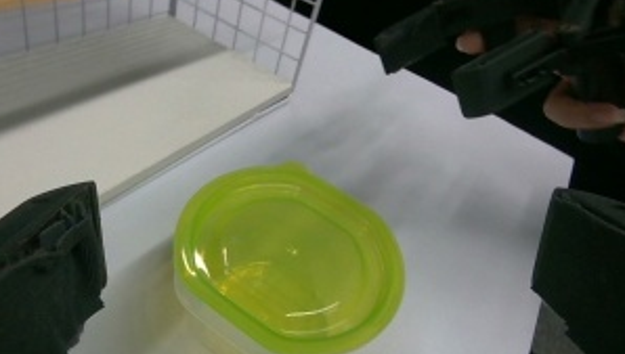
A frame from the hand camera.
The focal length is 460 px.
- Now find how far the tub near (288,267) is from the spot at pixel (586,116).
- 188 millimeters
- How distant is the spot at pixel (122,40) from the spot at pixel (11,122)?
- 140 millimeters
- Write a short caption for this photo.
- A clear container with a green lid sits on a white surface beside a wire rack, with black grippers around it.
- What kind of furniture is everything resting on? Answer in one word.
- Table
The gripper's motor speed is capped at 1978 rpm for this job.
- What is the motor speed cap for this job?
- 1978 rpm
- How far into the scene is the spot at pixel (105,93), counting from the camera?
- 321 millimeters
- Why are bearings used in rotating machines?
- They support the moving parts and reduce friction so that they turn smoothly.
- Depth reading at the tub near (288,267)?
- 221 millimeters
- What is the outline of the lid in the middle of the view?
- A rounded oval
